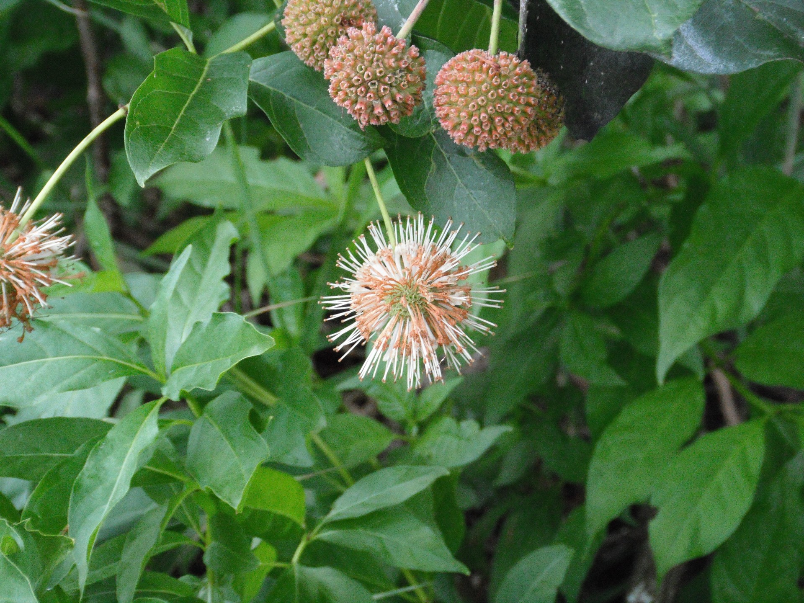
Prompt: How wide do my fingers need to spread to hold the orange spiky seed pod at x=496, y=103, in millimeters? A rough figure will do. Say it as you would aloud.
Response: Twenty-four millimetres.

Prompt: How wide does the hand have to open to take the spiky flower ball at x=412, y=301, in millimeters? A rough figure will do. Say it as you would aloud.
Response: Thirty-two millimetres.

